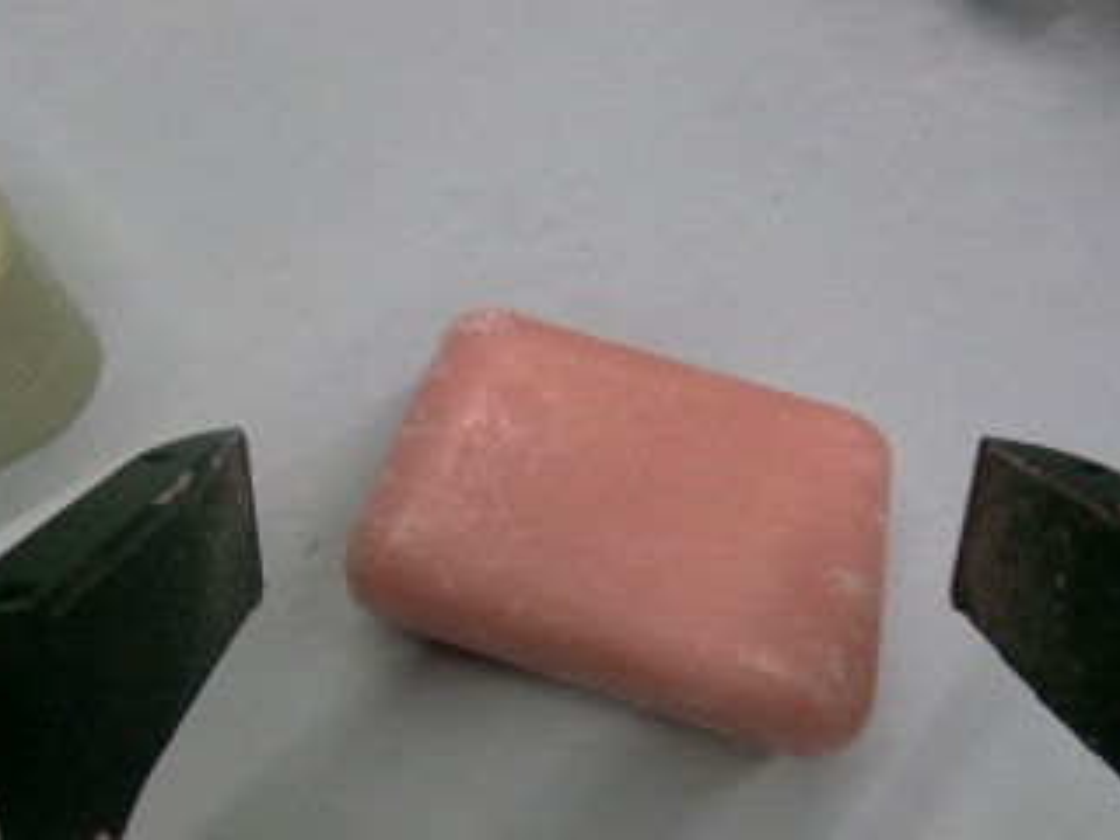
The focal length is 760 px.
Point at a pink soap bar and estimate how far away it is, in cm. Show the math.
Position in the image: (617, 530)
Opposite edges: (393, 443), (878, 603)
Apparent span = √((878 - 393)² + (603 - 443)²) = 511 px
Physical span ≈ 7.4 cm
Distance = focal length × physical span / apparent span = 760 × 7.4 / 511 = 11.0 cm
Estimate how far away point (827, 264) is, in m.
0.18
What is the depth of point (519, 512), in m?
0.11
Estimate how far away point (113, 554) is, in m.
0.07
